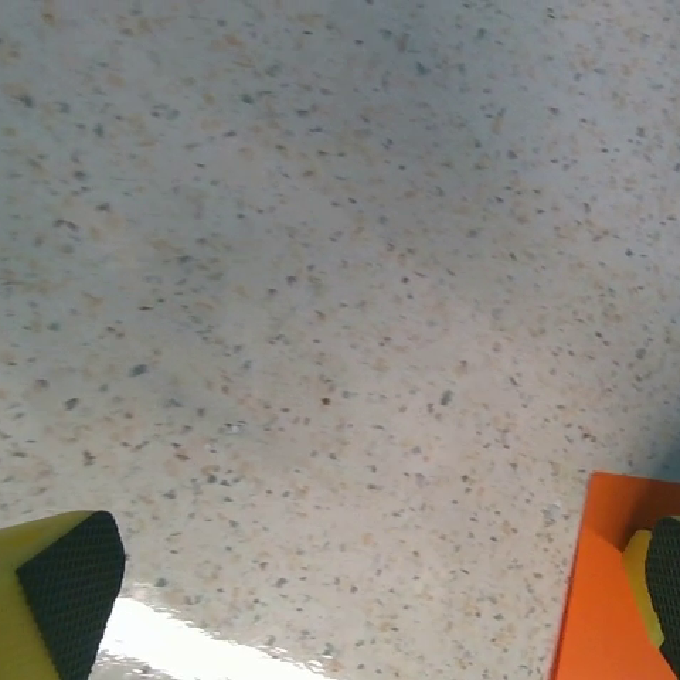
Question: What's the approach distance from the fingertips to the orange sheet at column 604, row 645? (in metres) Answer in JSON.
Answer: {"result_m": 0.07}

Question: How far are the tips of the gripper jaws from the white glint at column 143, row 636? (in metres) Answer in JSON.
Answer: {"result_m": 0.11}

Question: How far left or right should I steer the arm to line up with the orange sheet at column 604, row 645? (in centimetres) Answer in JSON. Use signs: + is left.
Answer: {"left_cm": -9}

